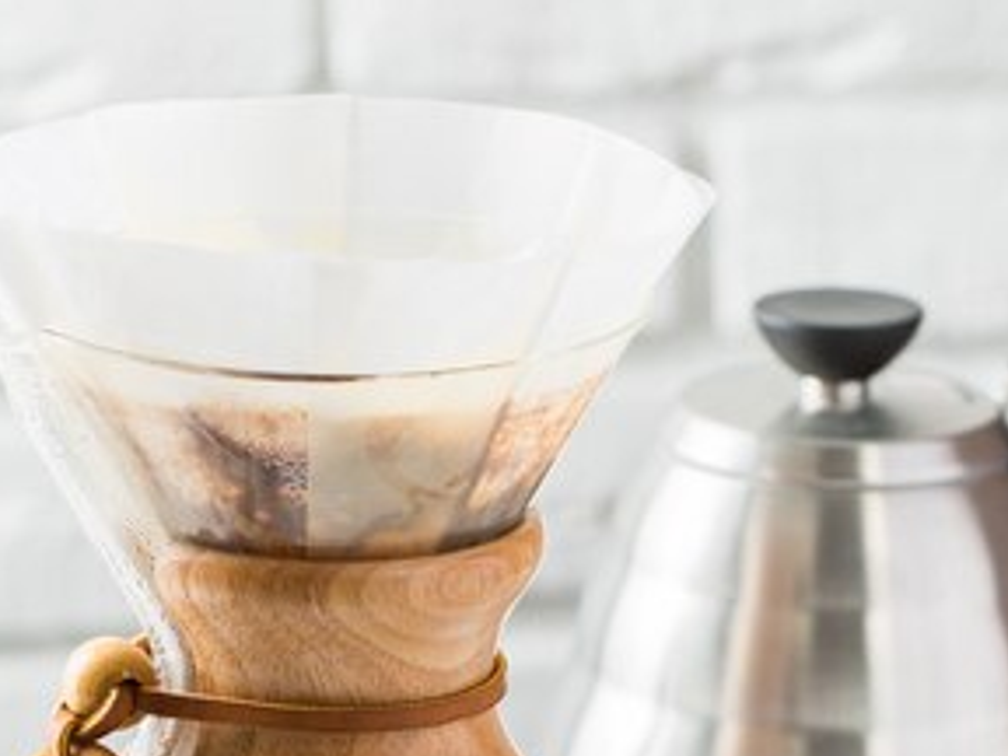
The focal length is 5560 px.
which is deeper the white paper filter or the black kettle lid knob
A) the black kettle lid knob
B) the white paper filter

A) the black kettle lid knob

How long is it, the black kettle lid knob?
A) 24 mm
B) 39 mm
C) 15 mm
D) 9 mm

B) 39 mm

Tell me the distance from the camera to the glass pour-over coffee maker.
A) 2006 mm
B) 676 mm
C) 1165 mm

C) 1165 mm

